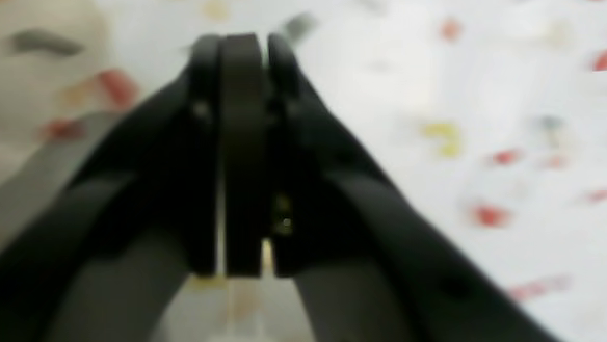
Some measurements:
Input: Along the viewing direction, how far away is the surface at 236,8?
Output: 0.167 meters or so.
Input: hey which is further back, the surface at 431,288 or the surface at 536,203
Output: The surface at 536,203.
Input: If you stretched a string from the surface at 20,134 straight to the surface at 347,63, how long would it be?
Output: About 0.100 meters, straight-line.
Input: How far do you reckon the surface at 324,175 is from the surface at 236,8?
Output: They're about 0.101 meters apart.
Input: How far is the surface at 536,203 away from the surface at 431,288?
Output: I get 0.140 meters.
Input: Which of these two is further from the camera: the surface at 324,175, the surface at 347,63?
Output: The surface at 347,63 is deeper.
Input: Camera distance of the surface at 283,16?
Output: That's 0.171 meters.
Input: What's the z-distance of the surface at 20,134 from the camera?
Output: I'd say 0.152 meters.
